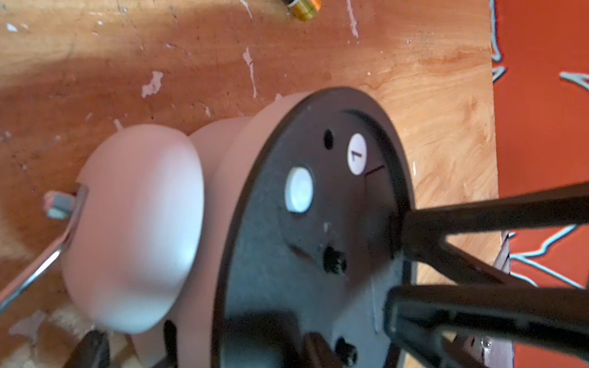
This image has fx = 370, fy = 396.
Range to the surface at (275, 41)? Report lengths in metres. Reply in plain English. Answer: Along the camera's viewing axis, the surface at (275, 41) is 0.175m out.
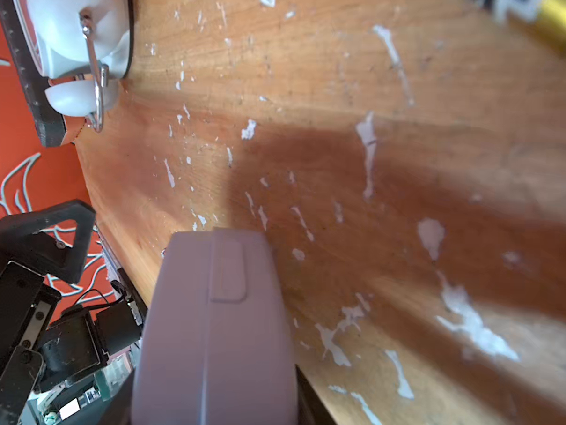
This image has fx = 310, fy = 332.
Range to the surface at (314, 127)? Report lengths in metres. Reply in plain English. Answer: Along the camera's viewing axis, the surface at (314, 127) is 0.102m out.
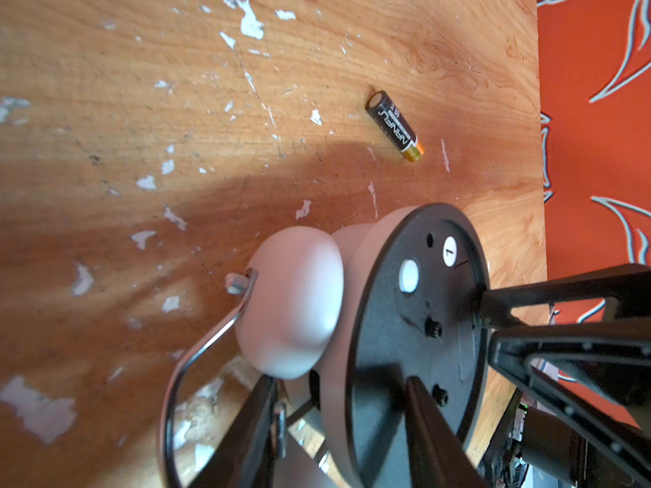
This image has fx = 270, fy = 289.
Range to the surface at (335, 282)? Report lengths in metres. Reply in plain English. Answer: Along the camera's viewing axis, the surface at (335, 282) is 0.087m out.
